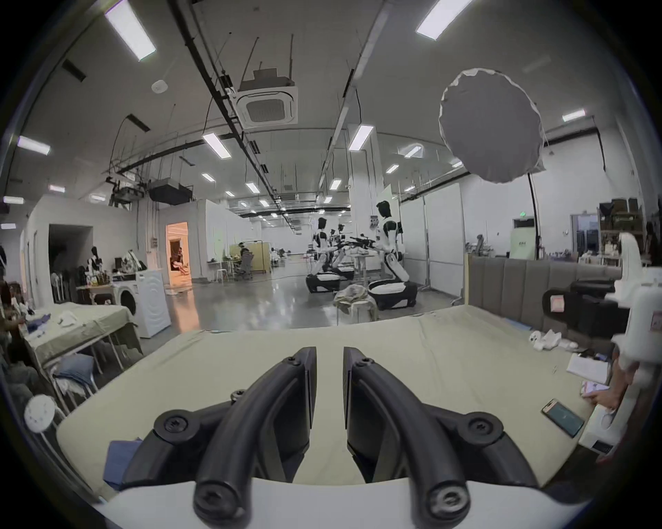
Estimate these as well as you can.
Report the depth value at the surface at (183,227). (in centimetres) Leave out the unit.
615
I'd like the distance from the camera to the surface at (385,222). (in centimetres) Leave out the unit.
264
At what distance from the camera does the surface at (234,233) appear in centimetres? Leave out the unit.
760
